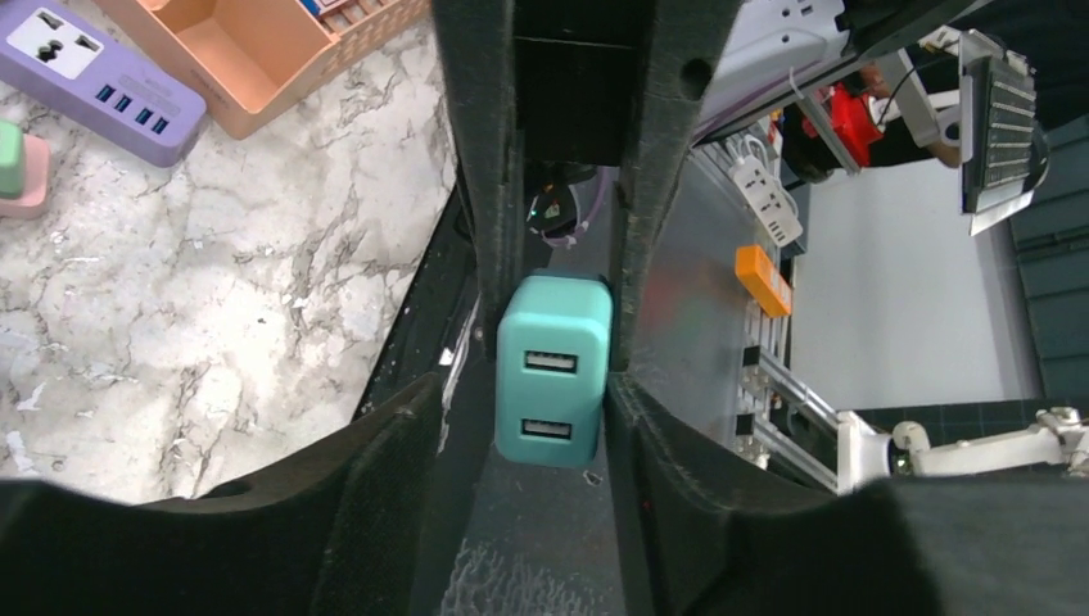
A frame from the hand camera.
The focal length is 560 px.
**What's the physical length of the teal plug?
[A] 6.8 inches [B] 3.6 inches [C] 1.9 inches [D] 1.0 inches**
[C]

**Ignore everything else; how wide is the teal plug?**
1.0 inches

**I'd like to know the distance between the purple power strip at (98, 78) and the teal plug at (554, 370).
[A] 15.1 inches [B] 4.6 inches [C] 2.5 inches [D] 8.3 inches**
[A]

